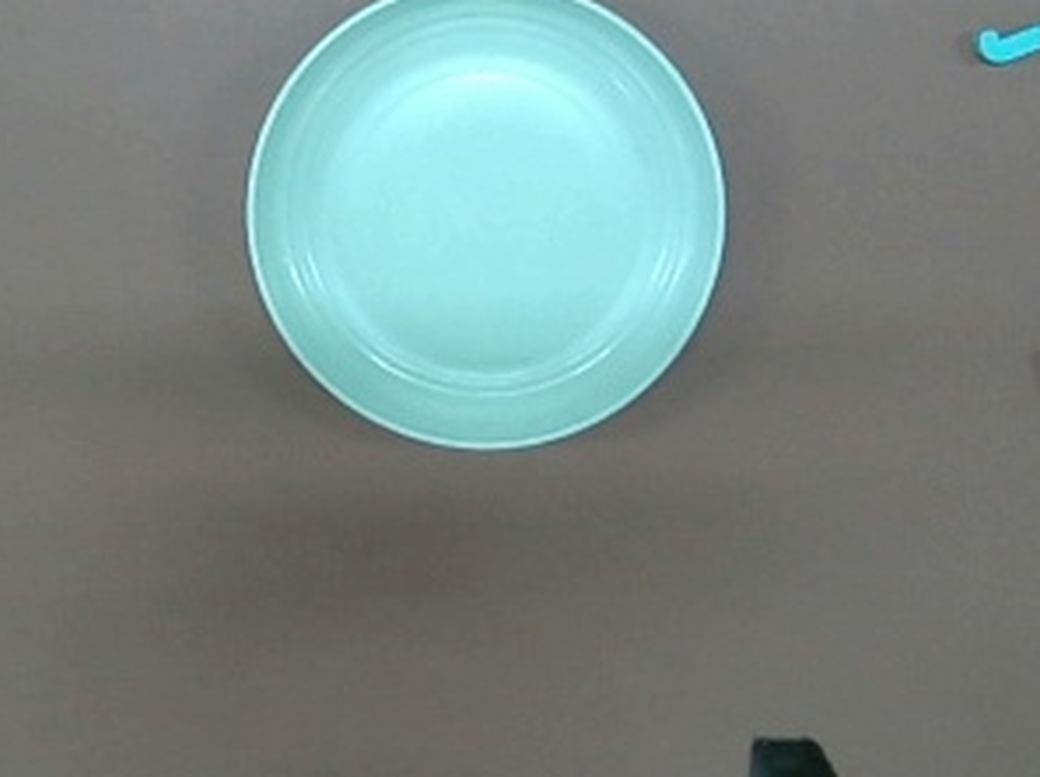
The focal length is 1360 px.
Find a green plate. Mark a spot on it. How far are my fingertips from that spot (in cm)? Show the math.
Where the fingertips would meet: at (352, 769), depth ≈ 16.4 cm
Green plate: at (484, 180), depth ≈ 58.0 cm
Forward = object depth - fingertip depth = 58.0 - 16.4 = 41.6 cm
Right of the fingertips ≈ 3.0 cm
Down from the fingertips ≈ -9.5 cm
Distance = sqrt(forward^2 + right^2 + down^2) = sqrt(41.6^2 + 3.0^2 + (-9.5)^2) = 42.8 cm
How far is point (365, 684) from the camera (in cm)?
62.2
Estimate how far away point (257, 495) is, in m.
0.609
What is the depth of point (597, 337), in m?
0.587
